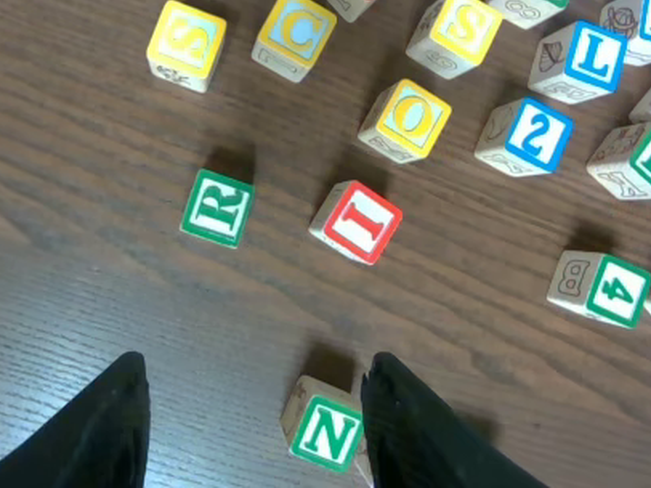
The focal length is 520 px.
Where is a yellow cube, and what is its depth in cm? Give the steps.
Pixel: (186, 44)
Edge pixels: (154, 34), (217, 58)
Size in pixels = sqrt((217 - 154)^2 + (58 - 34)^2) = 67 px
Actual size: about 3.1 cm
Distance = focal length * actual size / size in pixels = 520 * 3.1 / 67 = 24.1 cm
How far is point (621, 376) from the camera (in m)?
0.291
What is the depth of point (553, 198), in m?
0.290
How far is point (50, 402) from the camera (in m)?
0.258
